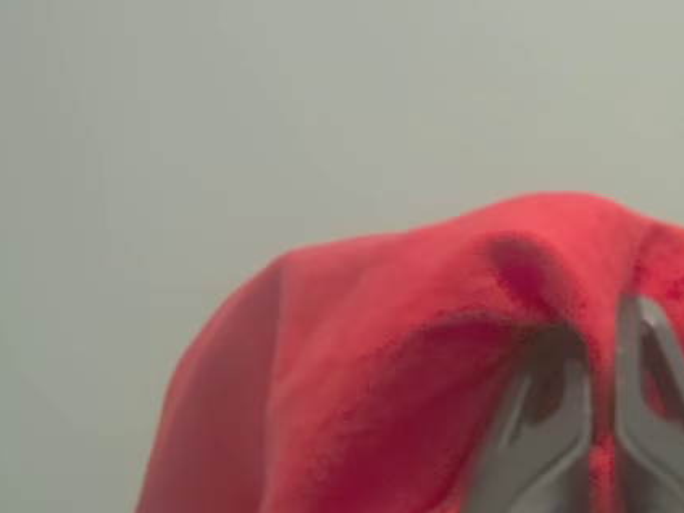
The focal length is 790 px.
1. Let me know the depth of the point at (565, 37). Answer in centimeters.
72.8 centimeters.
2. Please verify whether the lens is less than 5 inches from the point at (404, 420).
Yes.
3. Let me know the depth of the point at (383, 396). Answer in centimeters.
8.9 centimeters.
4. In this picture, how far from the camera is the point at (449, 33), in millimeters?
701 millimeters.
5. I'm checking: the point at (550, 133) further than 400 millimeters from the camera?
Yes.
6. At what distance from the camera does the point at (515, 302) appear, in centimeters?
8.4 centimeters.
